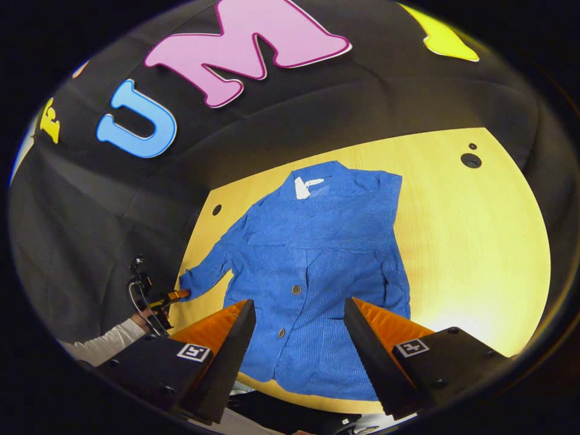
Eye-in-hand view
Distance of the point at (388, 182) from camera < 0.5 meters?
Yes
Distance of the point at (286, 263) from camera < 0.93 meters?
Yes
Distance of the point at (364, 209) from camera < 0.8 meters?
Yes
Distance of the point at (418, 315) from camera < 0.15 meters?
No
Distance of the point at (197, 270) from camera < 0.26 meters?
No
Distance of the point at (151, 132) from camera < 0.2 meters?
No
